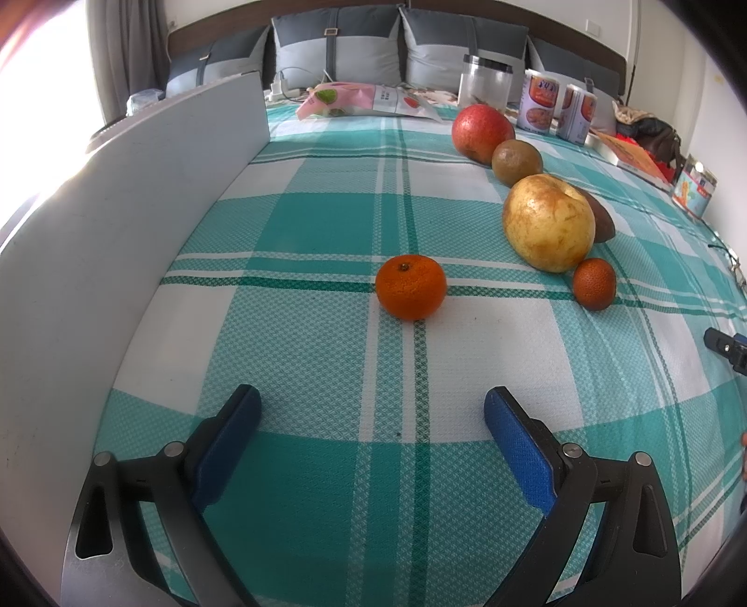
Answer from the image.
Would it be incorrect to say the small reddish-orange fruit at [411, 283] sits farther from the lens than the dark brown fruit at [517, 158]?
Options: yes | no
yes
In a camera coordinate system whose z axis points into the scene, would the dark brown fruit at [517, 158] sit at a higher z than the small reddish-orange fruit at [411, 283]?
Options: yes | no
yes
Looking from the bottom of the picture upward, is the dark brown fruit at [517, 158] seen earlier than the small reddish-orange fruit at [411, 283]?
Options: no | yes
no
